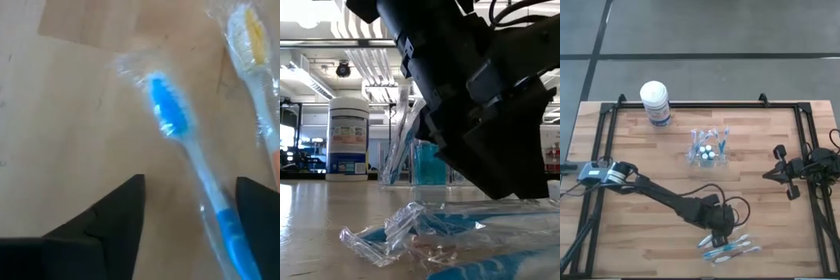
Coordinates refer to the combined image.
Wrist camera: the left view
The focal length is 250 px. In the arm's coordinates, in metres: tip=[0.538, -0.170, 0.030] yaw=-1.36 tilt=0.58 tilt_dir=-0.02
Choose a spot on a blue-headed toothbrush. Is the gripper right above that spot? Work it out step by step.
Blue-headed toothbrush: pixel (169, 110)
Going straight down, the gripper lands at: (191, 186)
Gap right in the picture ≈ -0.011 m
Gap up in the picture ≈ 0.032 m
Picture right, in the arm's axes = (cos(yaw), sin(yaw)) = (cos(-1.36), sin(-1.36)) = (0.209, -0.978)
Picture up, in the arm's axes = (-sin(yaw), cos(yaw)) = (0.978, 0.209)
Move = gap right · picture right + gap up · picture up = -0.011 · (0.209, -0.978) + 0.032 · (0.978, 0.209) = (0.029, 0.017) m
Target = tip + move = (0.538, -0.170) + (0.029, 0.017) = (0.567, -0.153) m
Distance to move = √(0.029² + 0.017²) = 0.034 m
Lined up (within 0.02 m)? 0.034 ≥ 0.02, so no
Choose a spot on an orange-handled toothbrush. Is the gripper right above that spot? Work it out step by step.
Orange-handled toothbrush: pixel (260, 96)
Going straight down, the gripper lands at: (191, 186)
Gap right in the picture ≈ 0.028 m
Gap up in the picture ≈ 0.038 m
Picture right, in the arm's axes = (cos(yaw), sin(yaw)) = (cos(-1.36), sin(-1.36)) = (0.209, -0.978)
Picture up, in the arm's axes = (-sin(yaw), cos(yaw)) = (0.978, 0.209)
Move = gap right · picture right + gap up · picture up = 0.028 · (0.209, -0.978) + 0.038 · (0.978, 0.209) = (0.043, -0.019) m
Target = tip + move = (0.538, -0.170) + (0.043, -0.019) = (0.581, -0.189) m
Distance to move = √(0.043² + (-0.019)²) = 0.047 m
Lined up (within 0.02 m)? 0.047 ≥ 0.02, so no
